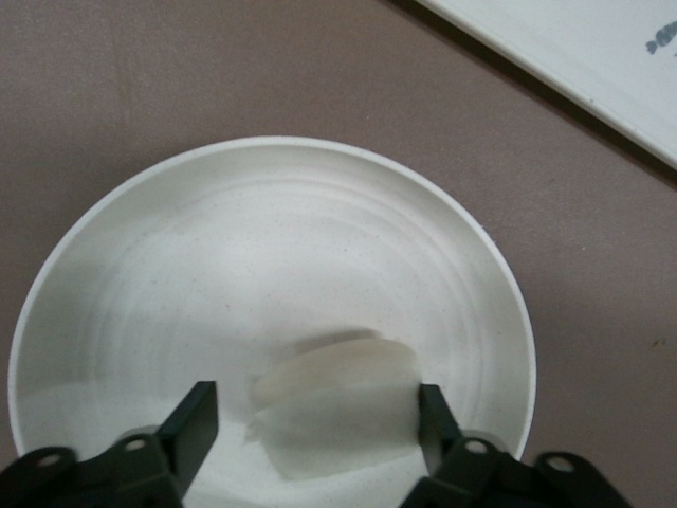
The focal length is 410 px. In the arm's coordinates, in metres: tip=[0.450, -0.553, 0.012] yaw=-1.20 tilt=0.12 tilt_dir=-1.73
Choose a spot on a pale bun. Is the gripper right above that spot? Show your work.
Pale bun: pixel (333, 392)
Going straight down, the gripper lands at: (316, 413)
Gap right in the image ≈ 0.005 m
Gap up in the image ≈ 0.019 m
Image right, in the arm's axes = (cos(yaw), sin(yaw)) = (cos(-1.20), sin(-1.20)) = (0.362, -0.932)
Image up, in the arm's axes = (-sin(yaw), cos(yaw)) = (0.932, 0.362)
Move = gap right × image right + gap up × image up = 0.005 × (0.362, -0.932) + 0.019 × (0.932, 0.362) = (0.020, 0.002) m
New position = tip + move = (0.450, -0.553) + (0.020, 0.002) = (0.470, -0.551) m
Length of the move = √(0.020² + 0.002²) = 0.02010 m
Lined up (within 0.02 m)? 0.02010 ≥ 0.02, so no
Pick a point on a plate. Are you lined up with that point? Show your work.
Plate: pixel (264, 242)
Going straight down, the gripper lands at: (316, 413)
Gap right in the image ≈ -0.018 m
Gap up in the image ≈ 0.068 m
Image right, in the arm's axes = (cos(yaw), sin(yaw)) = (cos(-1.20), sin(-1.20)) = (0.362, -0.932)
Image up, in the arm's axes = (-sin(yaw), cos(yaw)) = (0.932, 0.362)
Move = gap right × image right + gap up × image up = -0.018 × (0.362, -0.932) + 0.068 × (0.932, 0.362) = (0.057, 0.041) m
New position = tip + move = (0.450, -0.553) + (0.057, 0.041) = (0.507, -0.512) m
Length of the move = √(0.057² + 0.041²) = 0.070 m
Lined up (within 0.02 m)? 0.070 ≥ 0.02, so no
